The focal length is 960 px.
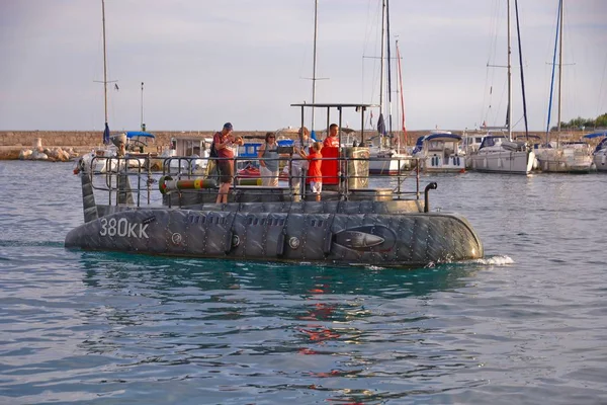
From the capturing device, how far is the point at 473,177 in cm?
5831

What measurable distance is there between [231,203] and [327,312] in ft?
19.7

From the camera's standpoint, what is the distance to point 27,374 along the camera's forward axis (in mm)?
10336

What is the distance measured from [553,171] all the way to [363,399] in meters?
55.2

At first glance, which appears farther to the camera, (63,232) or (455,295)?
(63,232)

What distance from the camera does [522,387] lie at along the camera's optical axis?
1002 centimetres

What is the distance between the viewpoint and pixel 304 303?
1451 cm

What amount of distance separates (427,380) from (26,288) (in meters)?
7.97

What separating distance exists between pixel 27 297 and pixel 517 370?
781 centimetres

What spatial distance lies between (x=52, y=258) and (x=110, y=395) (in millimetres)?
10014

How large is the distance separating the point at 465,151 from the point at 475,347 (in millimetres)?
58358

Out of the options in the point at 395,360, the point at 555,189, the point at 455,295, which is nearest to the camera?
the point at 395,360

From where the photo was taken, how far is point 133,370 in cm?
1052

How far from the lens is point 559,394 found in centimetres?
979

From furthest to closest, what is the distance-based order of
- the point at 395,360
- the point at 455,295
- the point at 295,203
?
1. the point at 295,203
2. the point at 455,295
3. the point at 395,360

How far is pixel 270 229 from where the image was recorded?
1797 centimetres

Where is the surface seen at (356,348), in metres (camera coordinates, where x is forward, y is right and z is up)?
(11.55, 0.64, -1.76)

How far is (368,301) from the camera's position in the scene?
1465cm

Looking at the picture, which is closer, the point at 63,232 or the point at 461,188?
the point at 63,232

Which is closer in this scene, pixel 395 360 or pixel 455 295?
pixel 395 360

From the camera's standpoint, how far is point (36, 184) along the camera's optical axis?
160 feet

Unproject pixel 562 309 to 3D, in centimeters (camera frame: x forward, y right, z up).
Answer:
(1409, 382, -157)

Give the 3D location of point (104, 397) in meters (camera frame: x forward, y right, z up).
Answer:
(9.57, -1.99, -1.95)
